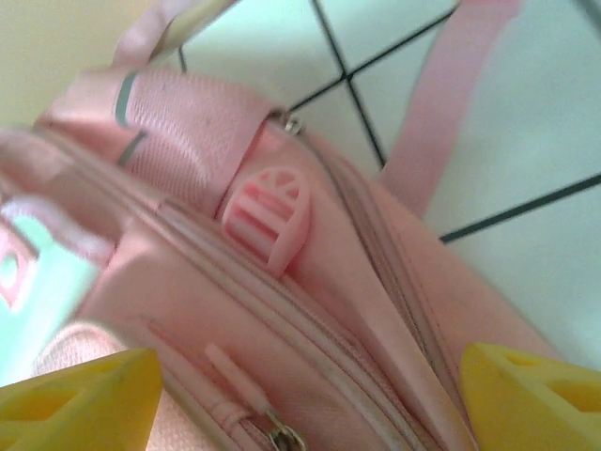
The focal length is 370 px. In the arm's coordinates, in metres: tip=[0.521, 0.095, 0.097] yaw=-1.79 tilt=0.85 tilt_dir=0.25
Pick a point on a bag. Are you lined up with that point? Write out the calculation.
Bag: pixel (307, 317)
Where the gripper would land if lowered straight down: (339, 360)
Error right in the picture ≈ -0.009 m
Error up in the picture ≈ 0.013 m
Picture right, in the arm's axes = (cos(yaw), sin(yaw)) = (cos(-1.79), sin(-1.79)) = (-0.217, -0.976)
Picture up, in the arm's axes = (-sin(yaw), cos(yaw)) = (0.976, -0.217)
Move = error right × picture right + error up × picture up = -0.009 × (-0.217, -0.976) + 0.013 × (0.976, -0.217) = (0.015, 0.006) m
Target = tip + move = (0.521, 0.095) + (0.015, 0.006) = (0.536, 0.101) m
Distance to move = √(0.015² + 0.006²) = 0.016 m
Lined up (within 0.02 m)? 0.016 < 0.02, so yes
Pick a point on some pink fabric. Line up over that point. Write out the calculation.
Pink fabric: pixel (426, 141)
Where the gripper would land if lowered straight down: (339, 360)
Error right in the picture ≈ 0.024 m
Error up in the picture ≈ 0.093 m
Picture right, in the arm's axes = (cos(yaw), sin(yaw)) = (cos(-1.79), sin(-1.79)) = (-0.217, -0.976)
Picture up, in the arm's axes = (-sin(yaw), cos(yaw)) = (0.976, -0.217)
Move = error right × picture right + error up × picture up = 0.024 × (-0.217, -0.976) + 0.093 × (0.976, -0.217) = (0.086, -0.044) m
Target = tip + move = (0.521, 0.095) + (0.086, -0.044) = (0.607, 0.051) m
Distance to move = √(0.086² + (-0.044)²) = 0.097 m
Lined up before moving (within 0.02 m)? 0.097 ≥ 0.02, so no
